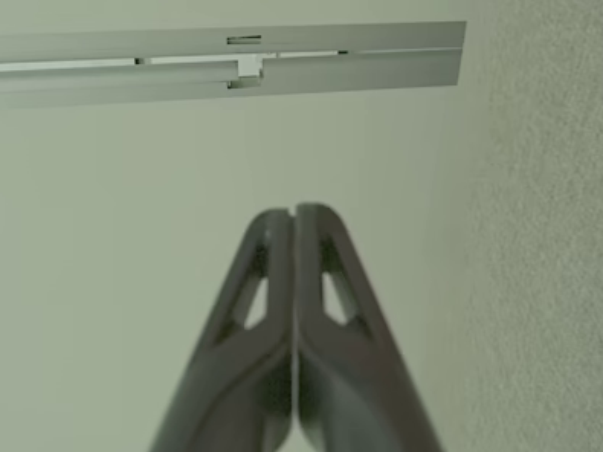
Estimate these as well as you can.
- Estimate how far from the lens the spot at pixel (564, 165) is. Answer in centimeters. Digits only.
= 28.0
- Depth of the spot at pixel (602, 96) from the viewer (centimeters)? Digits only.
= 24.7
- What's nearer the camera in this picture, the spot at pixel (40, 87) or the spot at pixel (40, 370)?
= spot at pixel (40, 87)
